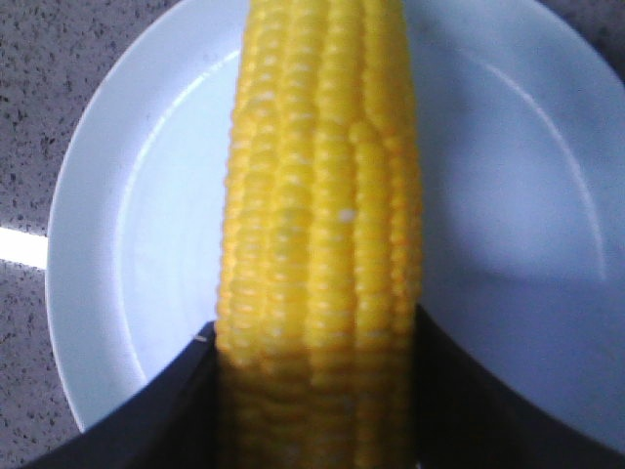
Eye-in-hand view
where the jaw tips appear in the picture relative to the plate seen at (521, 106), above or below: below
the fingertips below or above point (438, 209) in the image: below
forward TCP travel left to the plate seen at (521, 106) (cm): 3.5
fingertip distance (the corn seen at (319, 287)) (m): 0.034
